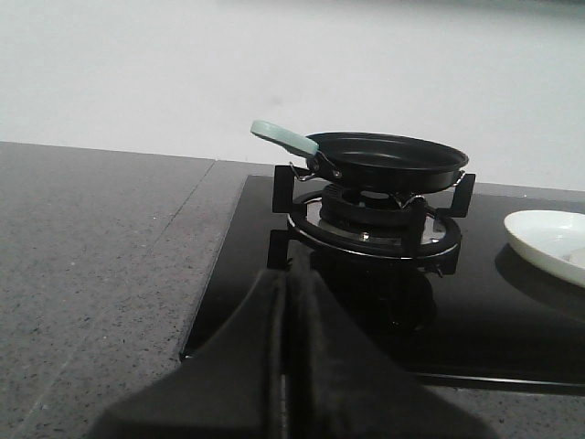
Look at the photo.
[INFO] camera depth of the point at (233, 369): 71 mm.
[INFO] camera proximity the point at (152, 296) vs the point at (519, 97): The point at (152, 296).
[INFO] distance from the point at (519, 97) to the point at (365, 45): 256 mm.
